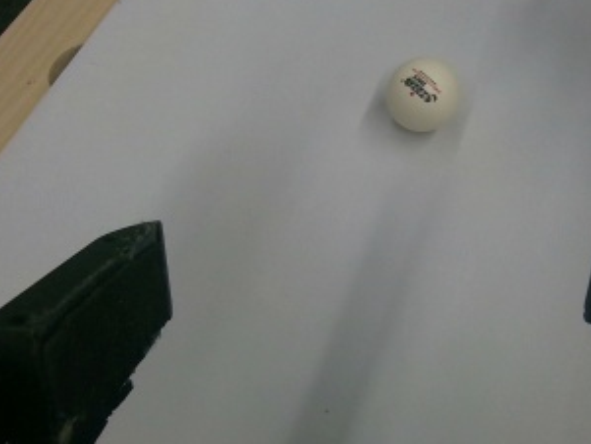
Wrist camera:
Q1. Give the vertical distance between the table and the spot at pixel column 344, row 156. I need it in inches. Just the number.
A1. 0.0

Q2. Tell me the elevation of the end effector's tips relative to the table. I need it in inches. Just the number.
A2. 4.4

